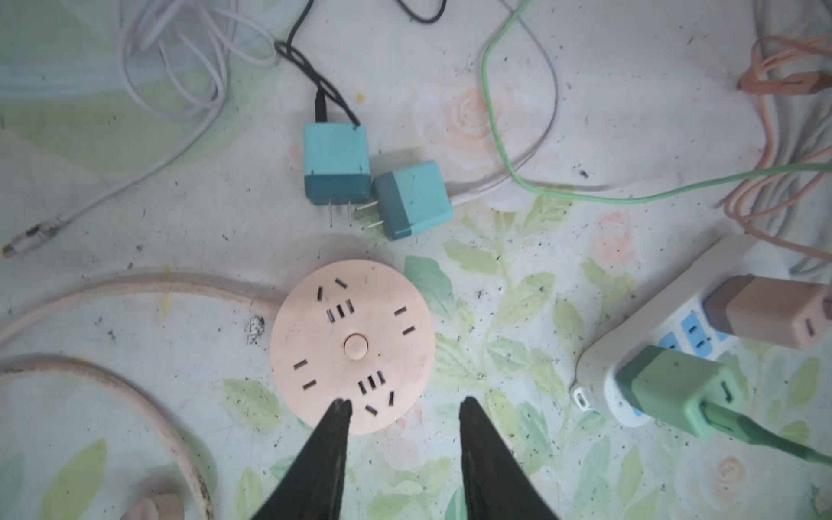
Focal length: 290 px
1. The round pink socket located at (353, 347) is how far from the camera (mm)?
approximately 179 mm
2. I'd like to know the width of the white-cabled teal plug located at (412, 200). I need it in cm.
approximately 4.7 cm
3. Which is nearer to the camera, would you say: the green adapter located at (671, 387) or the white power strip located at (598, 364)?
the green adapter
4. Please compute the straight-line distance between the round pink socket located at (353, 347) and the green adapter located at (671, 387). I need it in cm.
approximately 19.4 cm
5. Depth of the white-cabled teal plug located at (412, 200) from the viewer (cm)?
approximately 18.9 cm
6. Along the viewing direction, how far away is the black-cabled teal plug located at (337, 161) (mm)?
approximately 182 mm
